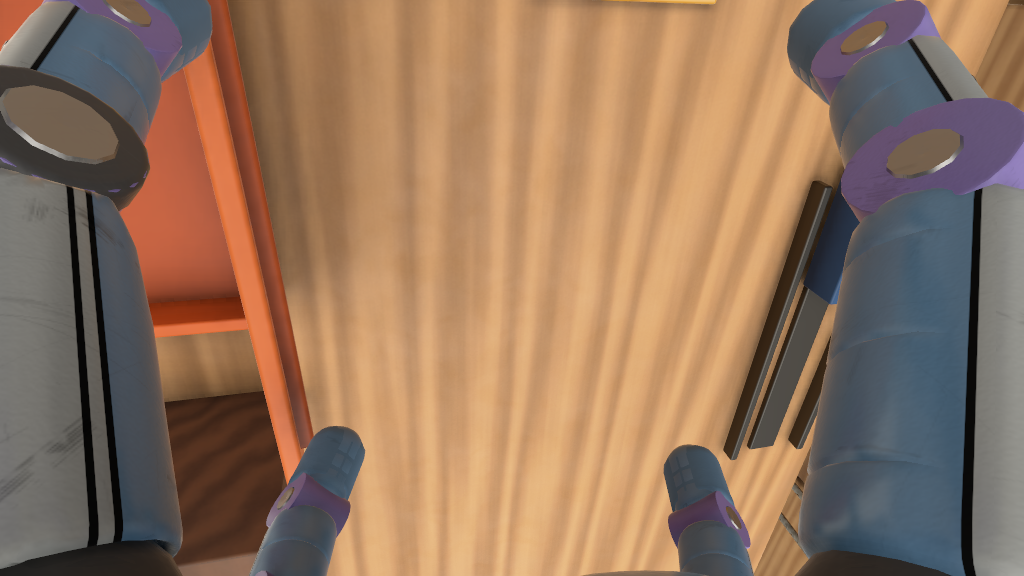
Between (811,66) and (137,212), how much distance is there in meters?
0.35

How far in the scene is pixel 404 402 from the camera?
45.0cm

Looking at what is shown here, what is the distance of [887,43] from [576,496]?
535 mm

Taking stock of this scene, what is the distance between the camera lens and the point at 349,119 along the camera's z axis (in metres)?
0.33

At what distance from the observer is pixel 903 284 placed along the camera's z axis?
64 millimetres

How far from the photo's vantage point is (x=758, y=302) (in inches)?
19.03

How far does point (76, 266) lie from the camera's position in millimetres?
61

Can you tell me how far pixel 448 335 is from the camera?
0.43m

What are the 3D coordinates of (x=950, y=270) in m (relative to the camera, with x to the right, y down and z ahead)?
(0.050, -0.002, 0.062)

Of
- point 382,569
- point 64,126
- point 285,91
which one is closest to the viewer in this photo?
point 64,126

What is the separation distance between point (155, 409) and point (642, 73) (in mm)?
355

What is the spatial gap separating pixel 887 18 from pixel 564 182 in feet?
0.93

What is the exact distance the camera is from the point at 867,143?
0.08 metres

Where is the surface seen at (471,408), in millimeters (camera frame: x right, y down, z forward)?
(-35, 104, 470)

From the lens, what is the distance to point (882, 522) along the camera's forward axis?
0.05 m

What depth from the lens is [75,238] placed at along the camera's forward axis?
63 mm

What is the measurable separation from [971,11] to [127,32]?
513mm

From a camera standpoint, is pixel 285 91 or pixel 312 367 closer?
pixel 285 91

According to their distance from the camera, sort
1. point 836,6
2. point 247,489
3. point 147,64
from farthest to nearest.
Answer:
point 247,489 → point 836,6 → point 147,64

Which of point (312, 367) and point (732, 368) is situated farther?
point (732, 368)

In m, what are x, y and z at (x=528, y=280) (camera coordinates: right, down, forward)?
(0.013, -0.006, 0.417)

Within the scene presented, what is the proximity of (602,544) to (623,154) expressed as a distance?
455mm
